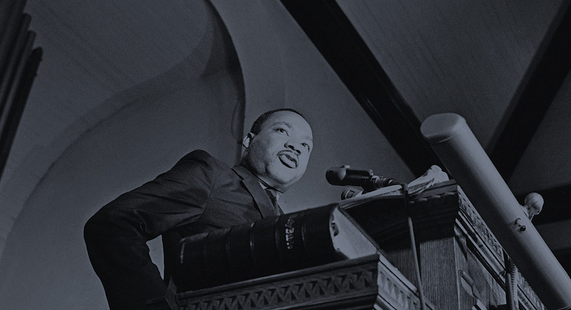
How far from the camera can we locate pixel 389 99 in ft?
20.0

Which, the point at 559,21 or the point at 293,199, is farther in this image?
the point at 559,21

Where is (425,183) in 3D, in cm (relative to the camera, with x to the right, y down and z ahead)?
(23, 5, 121)

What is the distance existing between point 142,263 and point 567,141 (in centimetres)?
743

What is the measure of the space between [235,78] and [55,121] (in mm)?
1822

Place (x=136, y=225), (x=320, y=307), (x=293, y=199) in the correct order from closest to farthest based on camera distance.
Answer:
(x=320, y=307)
(x=136, y=225)
(x=293, y=199)

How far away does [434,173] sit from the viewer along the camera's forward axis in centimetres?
135

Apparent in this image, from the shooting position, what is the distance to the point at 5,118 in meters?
5.76

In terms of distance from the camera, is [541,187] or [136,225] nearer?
[136,225]

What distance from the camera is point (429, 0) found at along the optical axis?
5735 millimetres

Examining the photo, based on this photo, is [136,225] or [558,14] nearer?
[136,225]

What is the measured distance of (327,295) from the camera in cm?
91

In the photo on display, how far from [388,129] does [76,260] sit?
2.87 metres

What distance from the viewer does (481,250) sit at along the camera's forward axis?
1.22m

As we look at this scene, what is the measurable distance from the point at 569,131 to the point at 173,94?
14.1 ft

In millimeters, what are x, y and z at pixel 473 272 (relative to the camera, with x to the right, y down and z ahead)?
(308, 192, 1193)

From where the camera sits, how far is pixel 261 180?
1618 millimetres

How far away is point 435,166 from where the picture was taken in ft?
4.64

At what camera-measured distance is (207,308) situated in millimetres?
981

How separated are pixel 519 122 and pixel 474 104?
44.5 inches

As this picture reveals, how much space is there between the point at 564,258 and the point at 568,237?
0.25 metres

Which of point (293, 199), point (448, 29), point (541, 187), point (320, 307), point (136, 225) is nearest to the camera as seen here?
point (320, 307)

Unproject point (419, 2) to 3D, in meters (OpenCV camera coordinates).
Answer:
(1.05, -1.19, 5.72)
